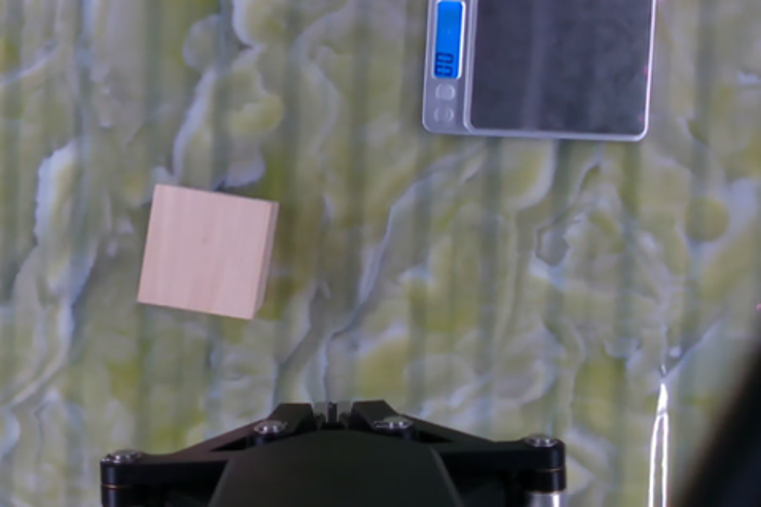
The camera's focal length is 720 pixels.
[request] After flipping this image so top swaps with bottom, is the block at pixel [207, 251] on the left or right?
[reply] left
[request] From the middle of the image, which direction, left or right, should a sideways sweep go so that it meets the scale at pixel [540, 42] on its way to the border?
[reply] right
